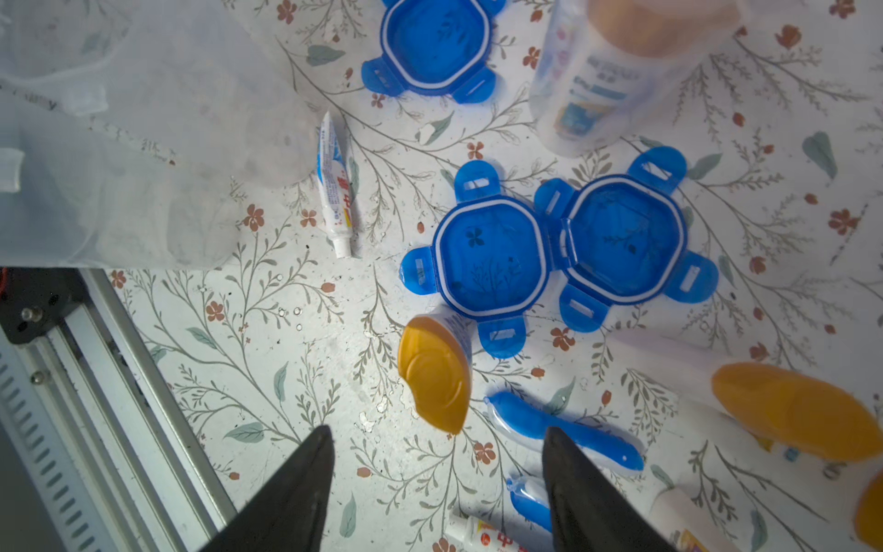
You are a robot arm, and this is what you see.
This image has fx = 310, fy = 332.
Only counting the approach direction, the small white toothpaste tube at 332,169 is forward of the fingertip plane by 17.8 centimeters.
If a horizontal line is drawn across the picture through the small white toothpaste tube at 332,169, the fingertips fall below it.
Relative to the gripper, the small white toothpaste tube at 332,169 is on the left.
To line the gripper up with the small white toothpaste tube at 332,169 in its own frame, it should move 8.2 centimeters to the left and 4.7 centimeters up.
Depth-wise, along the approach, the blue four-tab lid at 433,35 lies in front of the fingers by 23.3 centimeters.
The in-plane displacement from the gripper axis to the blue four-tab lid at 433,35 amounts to 0.6 centimeters to the left and 13.4 centimeters up.
